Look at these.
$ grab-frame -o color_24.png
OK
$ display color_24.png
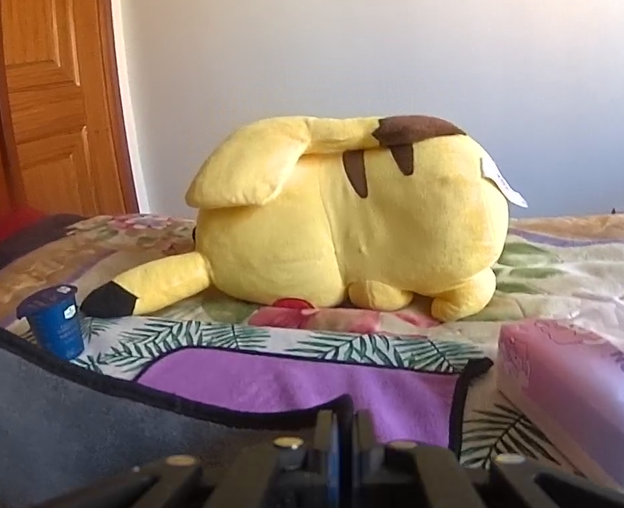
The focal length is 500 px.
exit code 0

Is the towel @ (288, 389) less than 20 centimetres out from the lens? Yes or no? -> No
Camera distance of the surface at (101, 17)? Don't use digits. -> One hundred sixty-five centimetres
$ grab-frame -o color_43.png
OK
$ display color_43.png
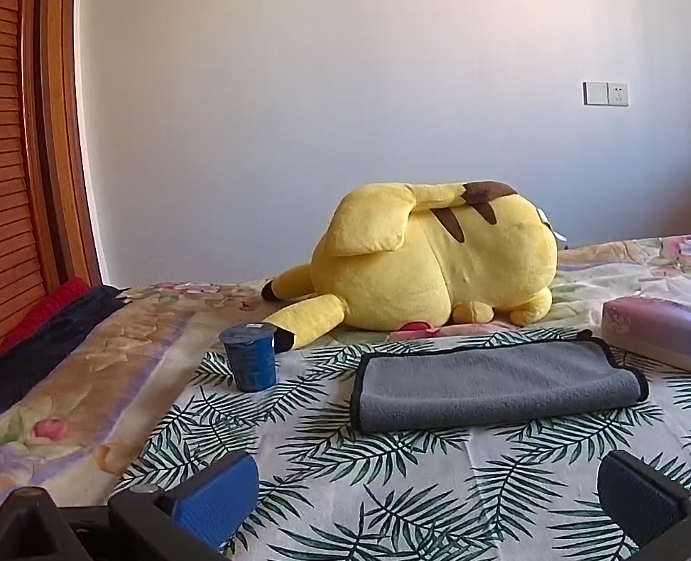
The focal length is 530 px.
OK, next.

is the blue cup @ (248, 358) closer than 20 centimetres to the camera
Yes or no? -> No
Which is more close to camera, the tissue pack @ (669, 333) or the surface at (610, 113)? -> The tissue pack @ (669, 333)
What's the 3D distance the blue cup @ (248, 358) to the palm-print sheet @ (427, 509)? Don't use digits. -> Twenty-nine centimetres
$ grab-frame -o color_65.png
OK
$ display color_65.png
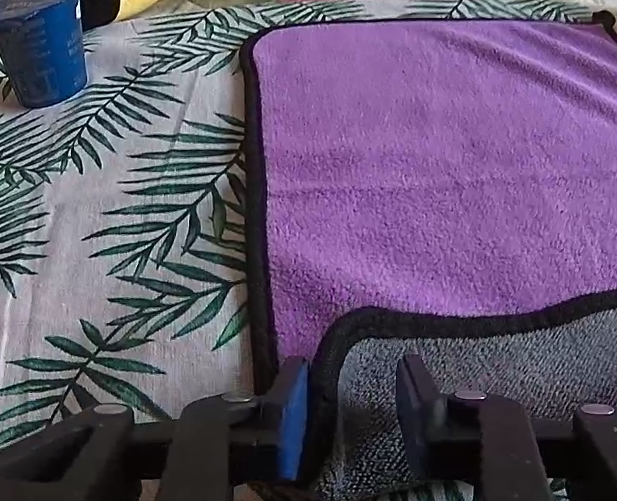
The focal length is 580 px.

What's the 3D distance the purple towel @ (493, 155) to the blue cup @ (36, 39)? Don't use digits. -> Twenty-six centimetres
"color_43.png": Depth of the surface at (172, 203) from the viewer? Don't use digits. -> One hundred eighty-six centimetres
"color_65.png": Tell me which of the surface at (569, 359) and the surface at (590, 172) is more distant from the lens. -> The surface at (590, 172)
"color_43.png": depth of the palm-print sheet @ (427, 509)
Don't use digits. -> Thirty-six centimetres
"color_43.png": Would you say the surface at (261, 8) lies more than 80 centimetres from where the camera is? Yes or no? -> Yes
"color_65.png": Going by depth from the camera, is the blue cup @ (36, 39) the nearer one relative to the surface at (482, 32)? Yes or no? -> Yes
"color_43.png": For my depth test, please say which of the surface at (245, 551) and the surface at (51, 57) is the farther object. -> The surface at (51, 57)
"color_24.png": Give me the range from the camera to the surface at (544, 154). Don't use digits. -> One hundred thirty-five centimetres
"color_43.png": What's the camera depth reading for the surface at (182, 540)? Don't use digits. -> Eight centimetres
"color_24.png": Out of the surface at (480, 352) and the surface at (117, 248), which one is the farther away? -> The surface at (117, 248)
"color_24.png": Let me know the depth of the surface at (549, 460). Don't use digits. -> Twenty-seven centimetres
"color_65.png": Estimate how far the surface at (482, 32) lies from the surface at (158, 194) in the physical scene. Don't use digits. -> Twenty-five centimetres
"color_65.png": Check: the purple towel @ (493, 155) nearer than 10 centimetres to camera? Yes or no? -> No
